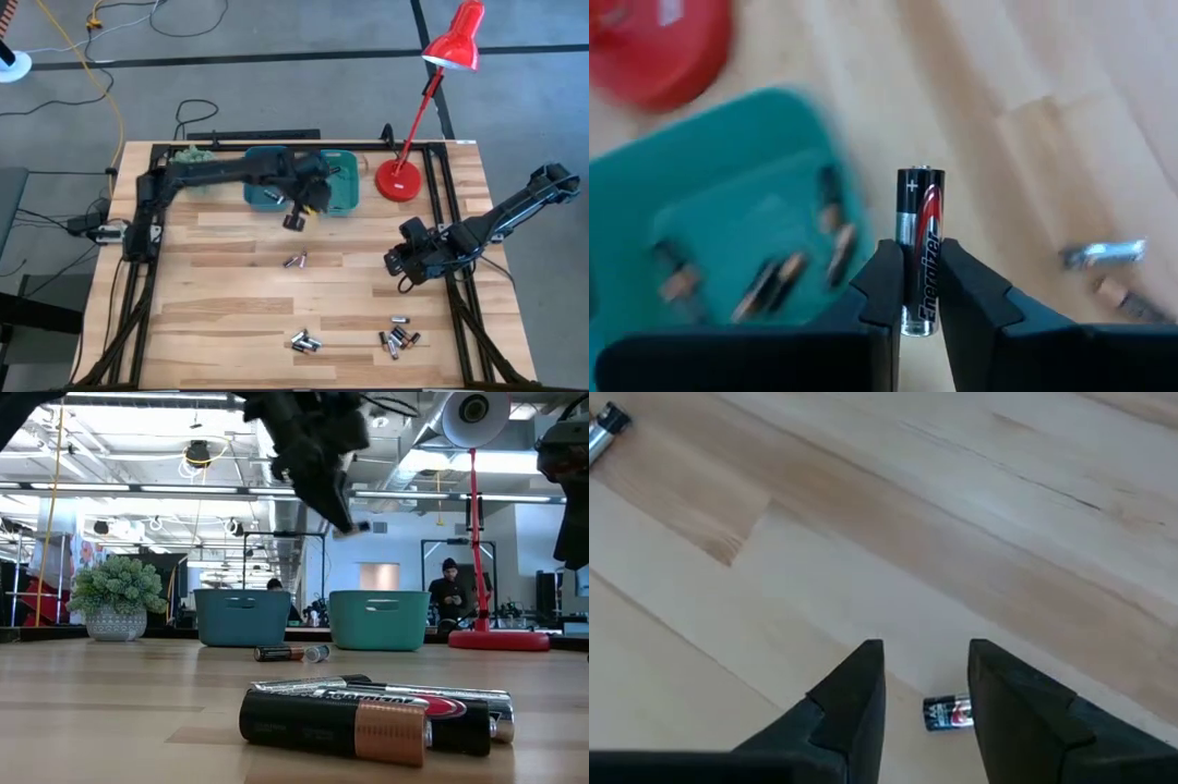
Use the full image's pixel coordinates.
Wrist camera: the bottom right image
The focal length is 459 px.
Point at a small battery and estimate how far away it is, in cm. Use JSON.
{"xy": [947, 711], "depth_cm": 19.1}
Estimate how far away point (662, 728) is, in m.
0.234
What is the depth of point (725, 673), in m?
0.231
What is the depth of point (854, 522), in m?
0.226
